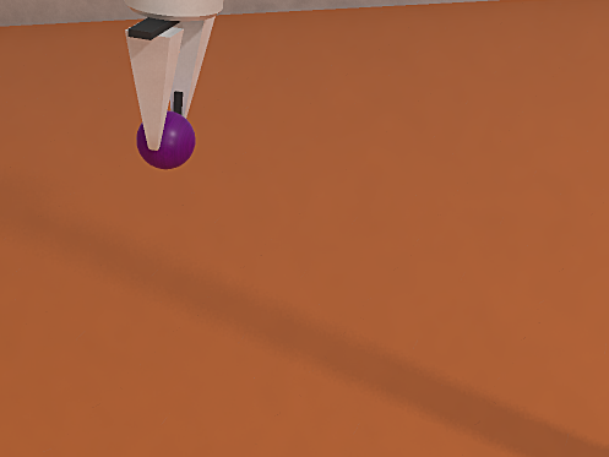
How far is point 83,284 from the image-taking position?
1.80 metres

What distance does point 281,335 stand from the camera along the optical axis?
5.186 feet

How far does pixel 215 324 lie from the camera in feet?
5.35

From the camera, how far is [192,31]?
3.712ft

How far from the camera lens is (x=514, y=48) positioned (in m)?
2.71

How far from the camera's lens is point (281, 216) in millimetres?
1956
